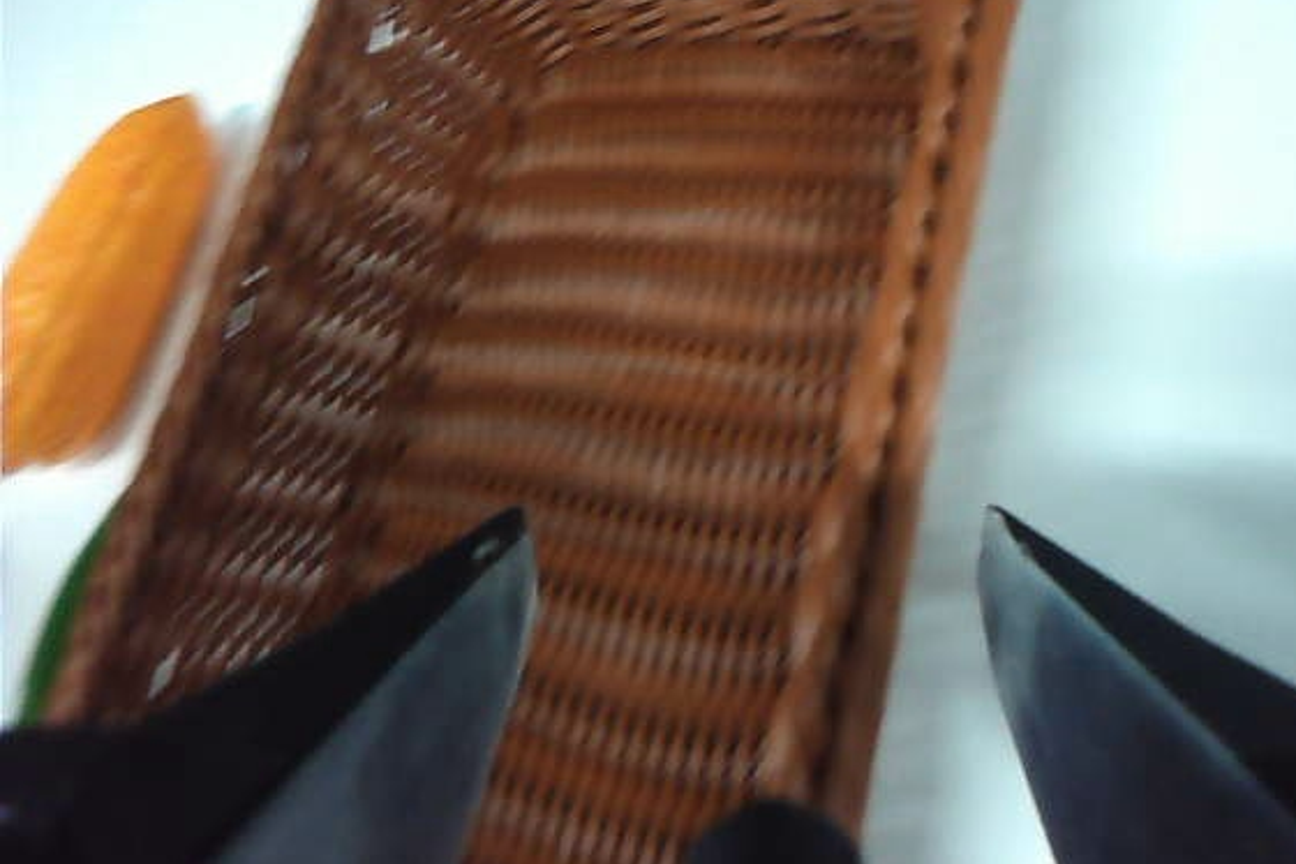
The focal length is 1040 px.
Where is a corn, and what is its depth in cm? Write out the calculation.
Location: (95, 278)
Opposite edges: (12, 470), (173, 99)
Span in the image = sqrt((173 - 12)^2 + (470 - 99)^2) = 404 px
True span ≈ 13.0 cm
Distance from the camera = focal length * true span / span in the image = 1040 * 13.0 / 404 = 33.5 cm
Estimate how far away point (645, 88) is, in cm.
30.5
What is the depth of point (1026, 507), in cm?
23.6
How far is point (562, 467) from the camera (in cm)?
27.2
